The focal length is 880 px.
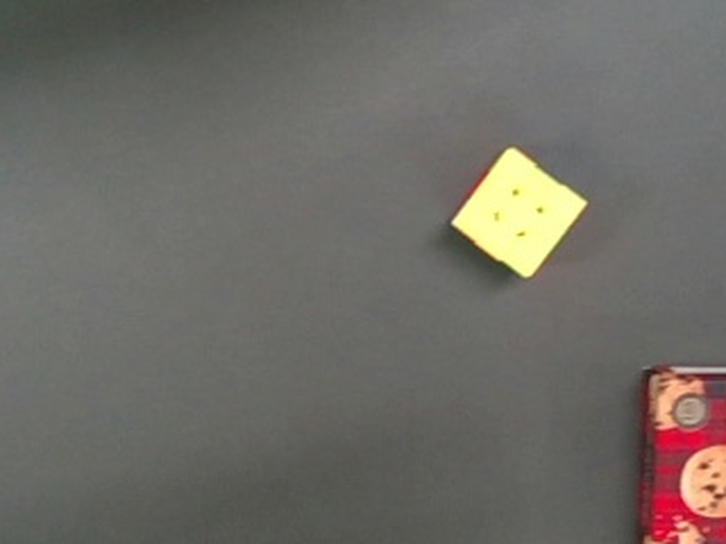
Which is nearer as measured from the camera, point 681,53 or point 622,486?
point 681,53

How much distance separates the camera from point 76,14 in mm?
561

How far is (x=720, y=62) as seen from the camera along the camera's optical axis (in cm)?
54.9

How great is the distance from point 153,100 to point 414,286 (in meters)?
0.207

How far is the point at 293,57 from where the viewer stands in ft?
1.834

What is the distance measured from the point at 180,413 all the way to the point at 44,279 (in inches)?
4.97

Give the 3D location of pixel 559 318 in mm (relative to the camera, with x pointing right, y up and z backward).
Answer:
(129, -31, -573)

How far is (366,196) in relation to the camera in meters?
0.568

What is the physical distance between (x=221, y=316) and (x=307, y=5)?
0.684ft

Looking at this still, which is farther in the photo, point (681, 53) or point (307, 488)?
point (307, 488)

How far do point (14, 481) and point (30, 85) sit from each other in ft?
0.878

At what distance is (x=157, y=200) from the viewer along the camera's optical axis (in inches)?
22.59

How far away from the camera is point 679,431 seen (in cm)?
53.8

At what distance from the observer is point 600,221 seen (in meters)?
0.564

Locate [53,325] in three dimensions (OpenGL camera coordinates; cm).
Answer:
(-20.6, -3.6, -58.7)

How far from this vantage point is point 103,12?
1.838ft

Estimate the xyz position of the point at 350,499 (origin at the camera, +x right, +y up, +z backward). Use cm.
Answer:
(-0.8, -15.5, -59.4)

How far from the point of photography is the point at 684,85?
0.551 meters

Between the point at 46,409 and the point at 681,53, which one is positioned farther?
the point at 46,409

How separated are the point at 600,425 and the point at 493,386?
0.251 ft

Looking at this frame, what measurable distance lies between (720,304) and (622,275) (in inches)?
2.68
